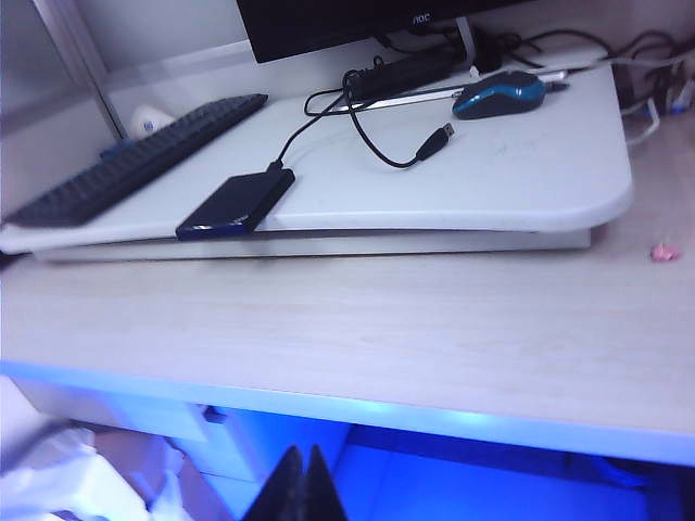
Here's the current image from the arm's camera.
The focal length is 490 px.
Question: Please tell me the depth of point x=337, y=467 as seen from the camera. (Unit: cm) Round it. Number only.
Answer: 113

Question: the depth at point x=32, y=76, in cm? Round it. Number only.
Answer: 95

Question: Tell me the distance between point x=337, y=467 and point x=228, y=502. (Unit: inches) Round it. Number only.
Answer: 12

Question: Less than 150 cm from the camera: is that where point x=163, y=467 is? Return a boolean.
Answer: True

